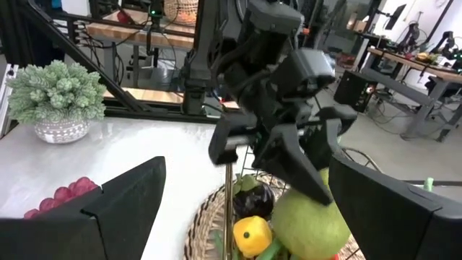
hmm, the red fruit at (63, 193)... left of my hand or right? left
how much do we translate the arm in the plane perpendicular to the gripper's axis to target the pear
Answer in mm. right 65 millimeters, down 106 millimeters
tcp to the pear along the approach axis, how far
Answer in mm. 74 millimeters
How far does the arm still need to advance before the fingertips are even with the red fruit at (63, 193) in mm? 151 millimeters
